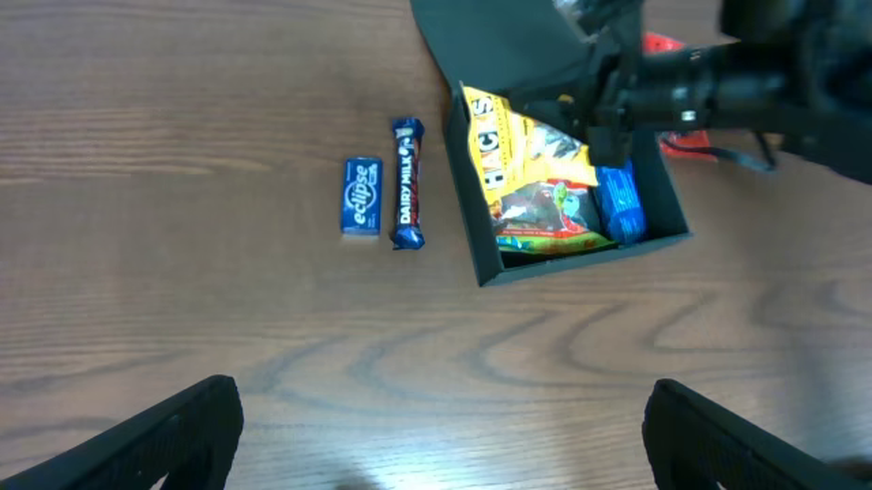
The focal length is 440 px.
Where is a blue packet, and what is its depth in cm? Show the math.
Pixel: (361, 189)
Opposite edges: (360, 235), (363, 157)
Size in the image = sqrt((363 - 360)^2 + (235 - 157)^2) = 78 px
True size: about 8.2 cm
Depth = focal length * true size / size in the image = 440 * 8.2 / 78 = 46.3 cm
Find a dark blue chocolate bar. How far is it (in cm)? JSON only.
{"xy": [406, 127], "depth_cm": 47.3}
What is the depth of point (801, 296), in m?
0.511
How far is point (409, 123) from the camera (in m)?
0.475
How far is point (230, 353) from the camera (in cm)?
42.0
